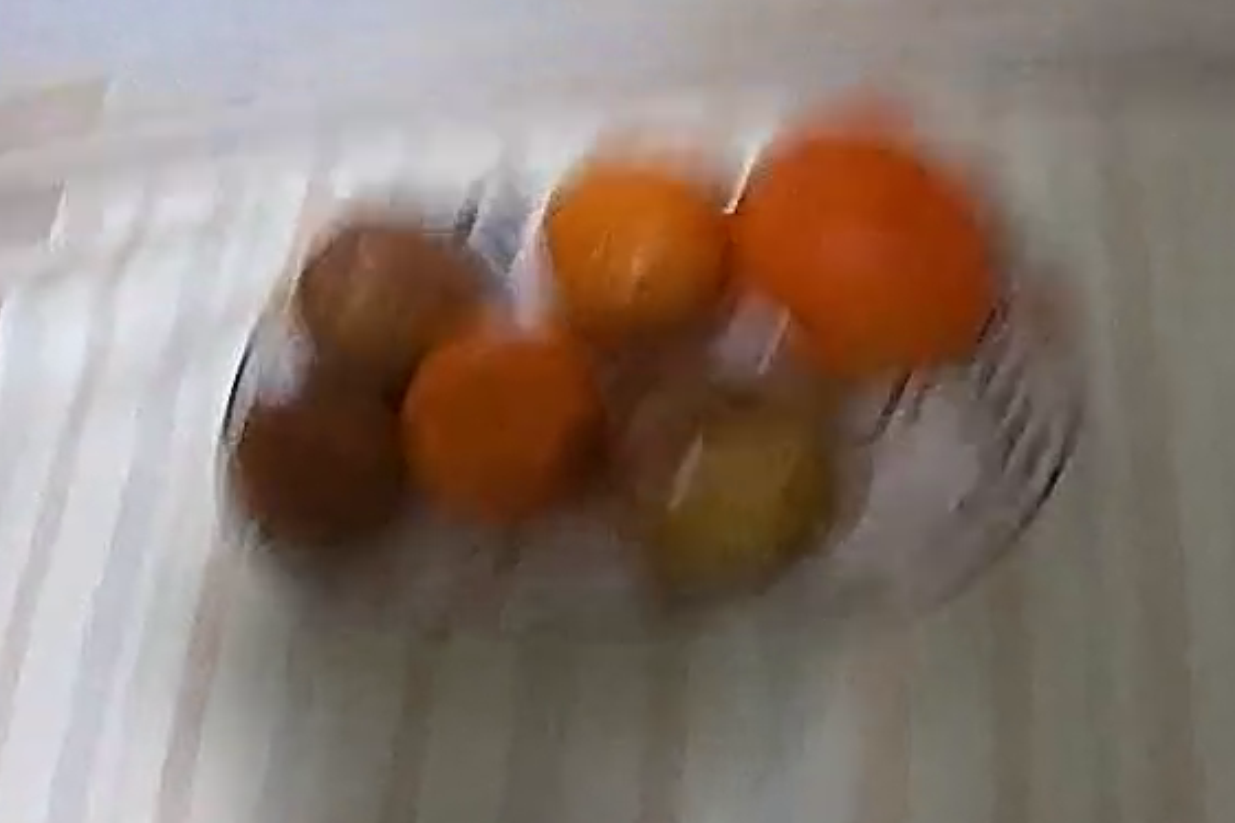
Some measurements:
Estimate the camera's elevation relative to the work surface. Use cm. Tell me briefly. It's 37.5 centimetres up.
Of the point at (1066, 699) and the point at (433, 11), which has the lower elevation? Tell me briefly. The point at (1066, 699) is lower.
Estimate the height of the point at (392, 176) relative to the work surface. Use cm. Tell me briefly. It's 0.0 centimetres up.
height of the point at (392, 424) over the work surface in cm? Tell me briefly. It's 4.5 centimetres up.
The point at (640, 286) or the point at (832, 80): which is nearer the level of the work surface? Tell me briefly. The point at (832, 80) is lower.
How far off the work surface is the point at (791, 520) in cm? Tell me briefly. It's 4.7 centimetres up.
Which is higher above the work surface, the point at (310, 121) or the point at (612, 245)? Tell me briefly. The point at (612, 245) is higher.
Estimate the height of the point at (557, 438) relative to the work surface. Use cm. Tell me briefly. It's 4.7 centimetres up.
